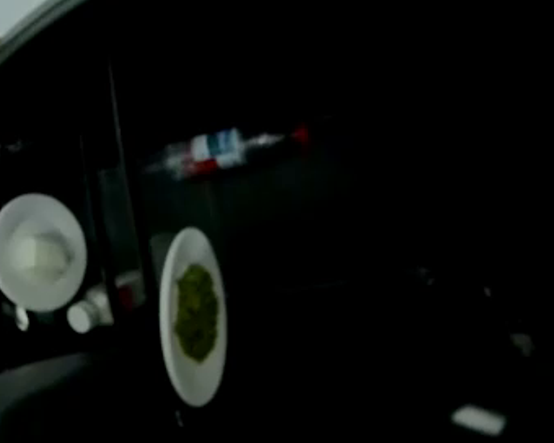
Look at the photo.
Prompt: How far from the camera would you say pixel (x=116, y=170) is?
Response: Approximately 14.5 in.

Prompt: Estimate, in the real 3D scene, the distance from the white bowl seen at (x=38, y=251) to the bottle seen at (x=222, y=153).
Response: Approximately 10.7 in.

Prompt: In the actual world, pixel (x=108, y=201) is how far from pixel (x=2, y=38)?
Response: Approximately 12.8 in.

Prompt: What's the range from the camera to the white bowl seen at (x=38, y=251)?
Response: Approximately 7.4 in.

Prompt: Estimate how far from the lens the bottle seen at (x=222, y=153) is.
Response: Approximately 13.3 in.

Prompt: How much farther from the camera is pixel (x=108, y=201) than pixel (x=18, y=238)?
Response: Approximately 7.7 in.

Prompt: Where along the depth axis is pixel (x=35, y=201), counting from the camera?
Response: Approximately 8.0 in.

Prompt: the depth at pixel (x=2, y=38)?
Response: Approximately 3.3 in.

